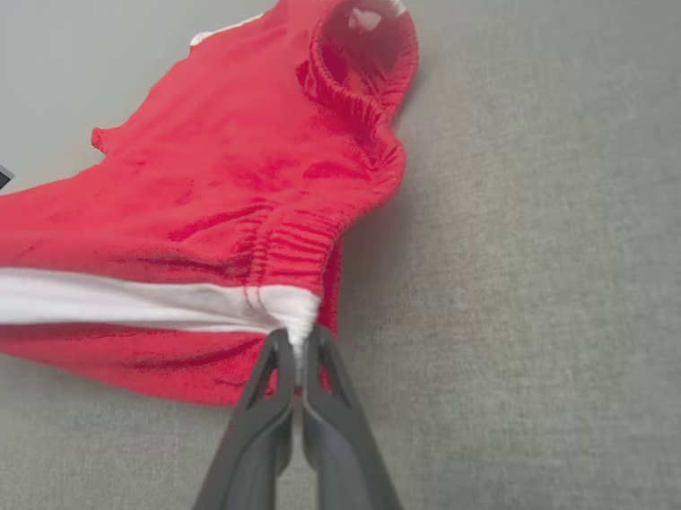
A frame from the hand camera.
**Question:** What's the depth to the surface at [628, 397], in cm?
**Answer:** 11 centimetres.

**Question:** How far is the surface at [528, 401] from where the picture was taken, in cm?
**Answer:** 12 centimetres.

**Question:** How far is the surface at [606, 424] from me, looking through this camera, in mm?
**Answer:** 109 millimetres.

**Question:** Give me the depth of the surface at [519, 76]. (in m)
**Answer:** 0.18 metres.

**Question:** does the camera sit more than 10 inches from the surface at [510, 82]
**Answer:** No.

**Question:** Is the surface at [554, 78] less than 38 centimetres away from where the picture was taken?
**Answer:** Yes.

